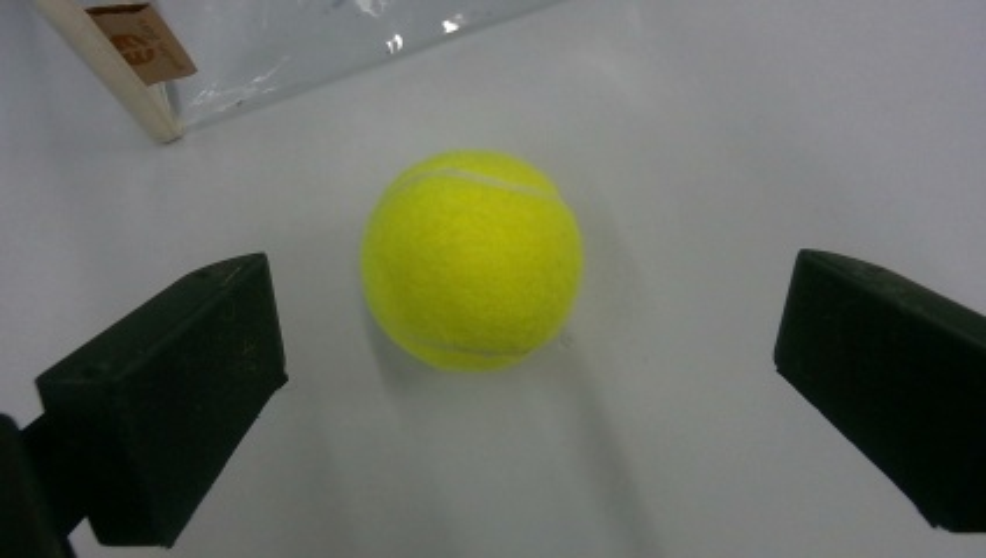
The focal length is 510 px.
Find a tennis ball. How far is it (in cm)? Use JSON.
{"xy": [470, 256], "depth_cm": 12.5}
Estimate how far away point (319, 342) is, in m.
0.18
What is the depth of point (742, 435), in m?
0.18
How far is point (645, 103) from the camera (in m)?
0.21
